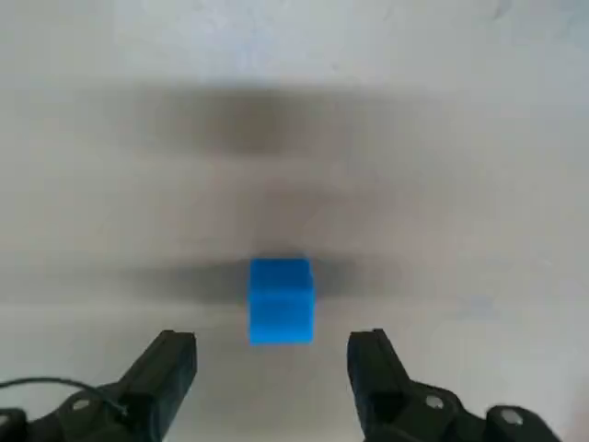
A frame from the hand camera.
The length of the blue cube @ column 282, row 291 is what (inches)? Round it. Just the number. 2
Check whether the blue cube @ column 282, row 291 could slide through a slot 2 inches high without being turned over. Yes.
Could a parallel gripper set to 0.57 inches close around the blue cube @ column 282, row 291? No.
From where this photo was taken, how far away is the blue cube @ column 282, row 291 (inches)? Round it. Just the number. 8
